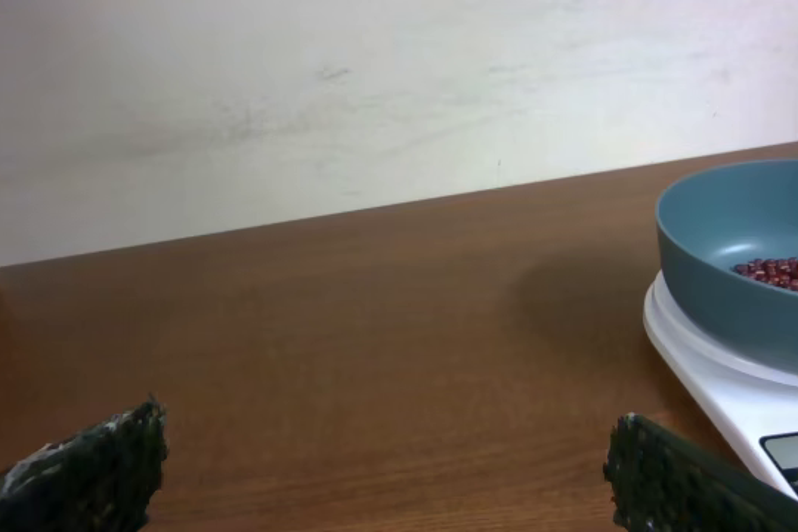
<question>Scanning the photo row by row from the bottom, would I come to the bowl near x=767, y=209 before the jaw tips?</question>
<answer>no</answer>
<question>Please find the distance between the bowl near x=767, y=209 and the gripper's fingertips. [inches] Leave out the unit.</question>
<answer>14.1</answer>
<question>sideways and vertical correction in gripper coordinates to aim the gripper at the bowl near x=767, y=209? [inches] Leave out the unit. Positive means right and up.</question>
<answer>[+10.2, -1.5]</answer>
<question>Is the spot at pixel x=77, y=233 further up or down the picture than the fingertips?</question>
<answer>up</answer>
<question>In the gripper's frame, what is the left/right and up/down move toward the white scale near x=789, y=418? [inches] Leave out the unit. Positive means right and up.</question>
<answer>[+8.1, -4.2]</answer>
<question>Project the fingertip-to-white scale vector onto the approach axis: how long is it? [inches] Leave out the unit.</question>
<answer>4.6</answer>
